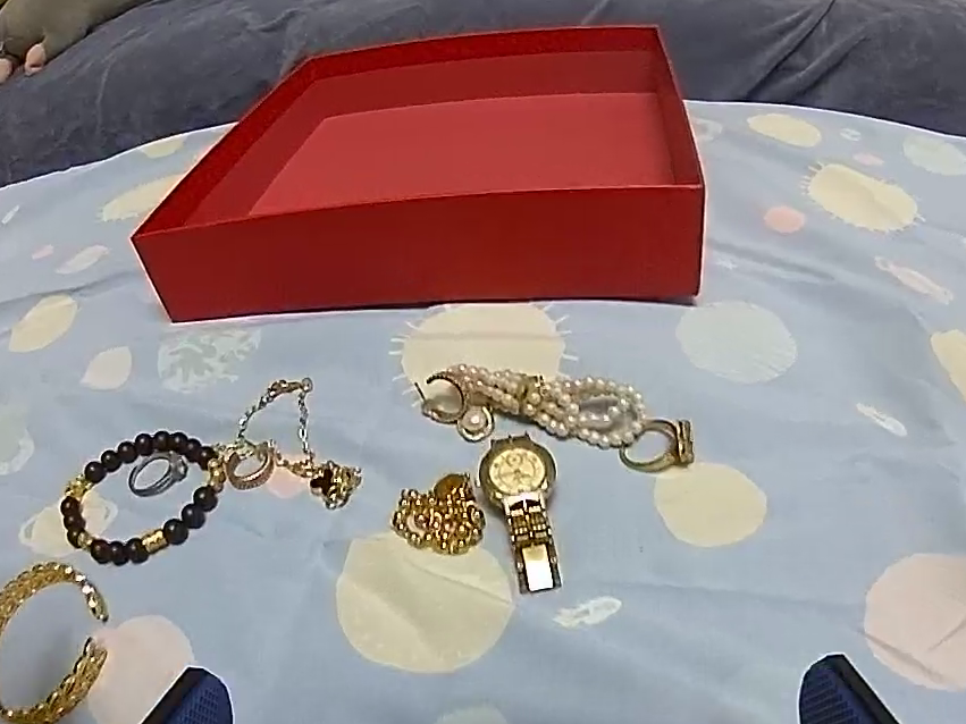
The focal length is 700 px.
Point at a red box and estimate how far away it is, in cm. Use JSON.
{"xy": [480, 162], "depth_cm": 36.3}
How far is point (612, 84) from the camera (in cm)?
41.0
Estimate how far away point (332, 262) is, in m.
0.268
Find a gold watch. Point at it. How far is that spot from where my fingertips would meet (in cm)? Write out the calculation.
Where the fingertips would meet: at (515, 655), depth ≈ 12.9 cm
Gold watch: at (518, 476), depth ≈ 20.6 cm
Forward = object depth - fingertip depth = 20.6 - 12.9 = 7.7 cm
Right of the fingertips ≈ 0.2 cm
Down from the fingertips ≈ -3.3 cm
Total distance = sqrt(forward^2 + right^2 + down^2) = sqrt(7.7^2 + 0.2^2 + (-3.3)^2) = 8.4 cm
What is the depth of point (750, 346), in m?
0.250
